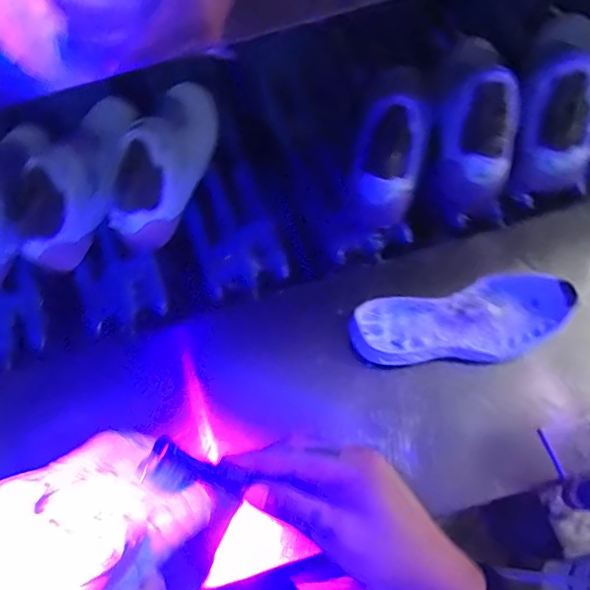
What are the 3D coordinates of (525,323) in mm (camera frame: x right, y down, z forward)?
(206, 29, 479)

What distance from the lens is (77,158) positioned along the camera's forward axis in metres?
0.525

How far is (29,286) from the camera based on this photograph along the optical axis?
21.53 inches

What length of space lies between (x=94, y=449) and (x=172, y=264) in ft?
0.989

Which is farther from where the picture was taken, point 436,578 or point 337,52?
point 337,52

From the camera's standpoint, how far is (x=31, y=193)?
51.2cm

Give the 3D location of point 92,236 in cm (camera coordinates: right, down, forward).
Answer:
(-23.4, -6.6, 56.2)

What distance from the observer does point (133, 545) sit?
0.722ft

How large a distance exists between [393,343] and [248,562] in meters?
0.233

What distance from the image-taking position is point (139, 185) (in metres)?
0.508

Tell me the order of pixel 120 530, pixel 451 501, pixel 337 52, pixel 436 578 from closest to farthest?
pixel 120 530 → pixel 436 578 → pixel 451 501 → pixel 337 52

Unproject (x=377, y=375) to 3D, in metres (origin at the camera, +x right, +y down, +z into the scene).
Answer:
(0.076, 0.077, 0.476)

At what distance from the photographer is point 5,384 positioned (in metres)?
0.500

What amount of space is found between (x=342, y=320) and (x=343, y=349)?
0.029 m

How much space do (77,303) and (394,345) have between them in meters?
0.344

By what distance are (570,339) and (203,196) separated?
1.332ft

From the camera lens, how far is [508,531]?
573 millimetres

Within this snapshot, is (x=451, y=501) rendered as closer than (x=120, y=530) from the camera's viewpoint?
No

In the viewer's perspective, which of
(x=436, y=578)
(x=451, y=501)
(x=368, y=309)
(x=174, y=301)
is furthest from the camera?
(x=174, y=301)

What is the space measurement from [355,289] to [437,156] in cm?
19.0

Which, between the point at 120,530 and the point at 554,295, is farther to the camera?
the point at 554,295

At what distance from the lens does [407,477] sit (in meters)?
0.435

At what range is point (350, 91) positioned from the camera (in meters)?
0.727
